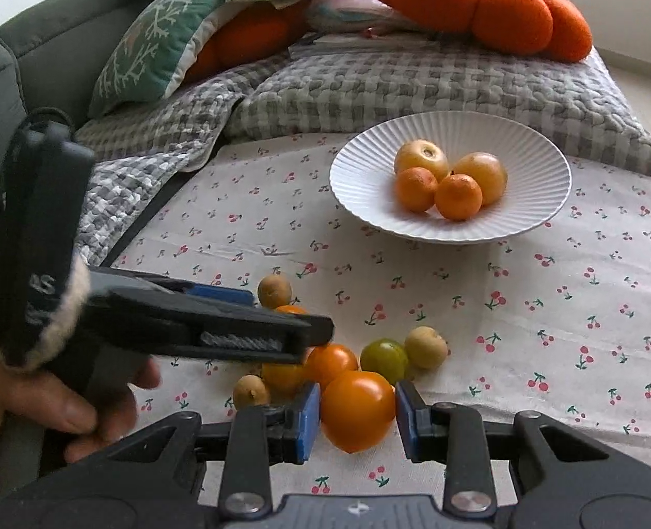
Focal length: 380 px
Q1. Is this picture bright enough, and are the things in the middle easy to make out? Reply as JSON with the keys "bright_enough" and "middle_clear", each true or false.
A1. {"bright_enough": true, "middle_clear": true}

Q2. Is the green cushion at (164, 38) farther from the camera than the grey checked quilt at (412, 80), or is it the other way around? Reply in plain English.
A2. The green cushion sits farther back.

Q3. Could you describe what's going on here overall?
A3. A hand-held black gripper is reaching towards a group of small round fruits on a cloth printed with cherries. A white plate holding a few more round fruits sits further back. Behind it is a sofa with checked quilted covers, a patterned cushion and some puffy orange shapes.

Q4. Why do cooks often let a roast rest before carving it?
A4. Resting helps the meat hold on to more of its juices when it's cut.

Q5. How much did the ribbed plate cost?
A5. I can't tell what the plate cost from a photo.

